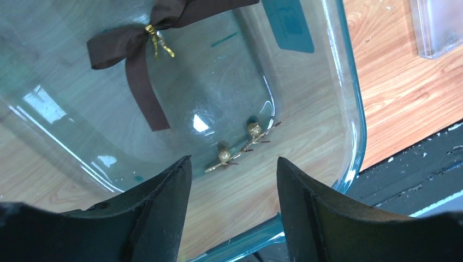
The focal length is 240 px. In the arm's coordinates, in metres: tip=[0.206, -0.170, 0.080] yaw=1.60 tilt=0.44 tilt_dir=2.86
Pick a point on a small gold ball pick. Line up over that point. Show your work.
Small gold ball pick: pixel (254, 128)
Where the gripper would land: (222, 115)
Gap right in the picture ≈ 0.030 m
Gap up in the picture ≈ -0.013 m
Picture right, in the arm's axes = (cos(yaw), sin(yaw)) = (cos(1.60), sin(1.60)) = (-0.029, 1.000)
Picture up, in the arm's axes = (-sin(yaw), cos(yaw)) = (-1.000, -0.029)
Move = gap right * picture right + gap up * picture up = 0.030 * (-0.029, 1.000) + (-0.013) * (-1.000, -0.029) = (0.012, 0.030) m
Goal = tip + move = (0.206, -0.170) + (0.012, 0.030) = (0.218, -0.140) m
Length of the move = sqrt(0.012^2 + 0.030^2) = 0.032 m
Lined up to begin with (within 0.02 m)? 0.032 >= 0.02, so no
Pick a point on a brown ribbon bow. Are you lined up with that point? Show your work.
Brown ribbon bow: pixel (119, 43)
Where the gripper would land: (222, 115)
Gap right in the picture ≈ -0.071 m
Gap up in the picture ≈ 0.064 m
Picture right, in the arm's axes = (cos(yaw), sin(yaw)) = (cos(1.60), sin(1.60)) = (-0.029, 1.000)
Picture up, in the arm's axes = (-sin(yaw), cos(yaw)) = (-1.000, -0.029)
Move = gap right * picture right + gap up * picture up = -0.071 * (-0.029, 1.000) + 0.064 * (-1.000, -0.029) = (-0.062, -0.073) m
Goal = tip + move = (0.206, -0.170) + (-0.062, -0.073) = (0.144, -0.243) m
Length of the move = sqrt((-0.062)^2 + (-0.073)^2) = 0.096 m
Lined up (within 0.02 m)? 0.096 >= 0.02, so no
